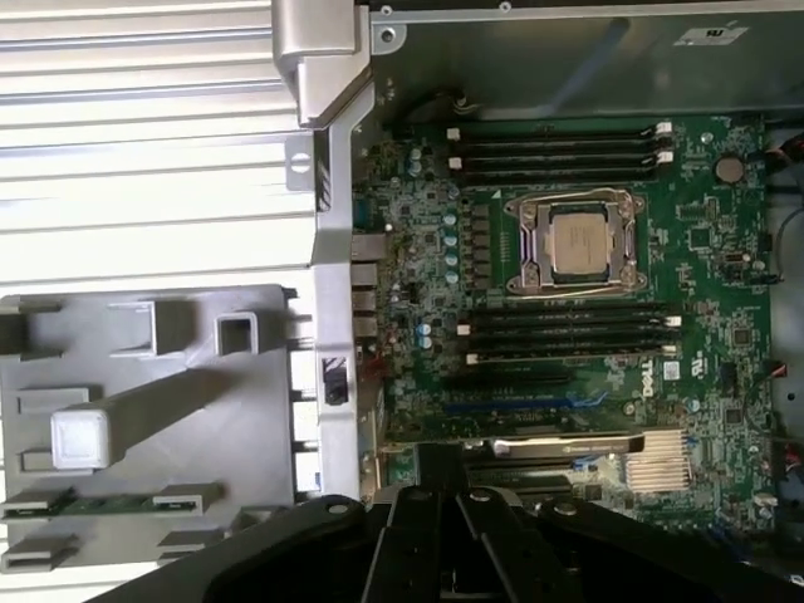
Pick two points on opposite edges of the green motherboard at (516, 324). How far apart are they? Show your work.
Actual span ≈ 28.5 cm
Opposite edges: (377, 326), (769, 322)
Span in the image = √((769 - 377)² + (326 - 322)²) = 392 px
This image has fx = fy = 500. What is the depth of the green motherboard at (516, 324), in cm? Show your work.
Depth = focal length × actual span / span in the image = 500 × 28.5 / 392 = 36.4 cm
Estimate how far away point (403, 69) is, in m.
0.266
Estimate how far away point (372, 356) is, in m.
0.349
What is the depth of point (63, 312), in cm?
37.1
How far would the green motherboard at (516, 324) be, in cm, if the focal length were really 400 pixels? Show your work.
Depth = focal length × actual span / span in the image = 400 × 28.5 / 392 = 29.1 cm
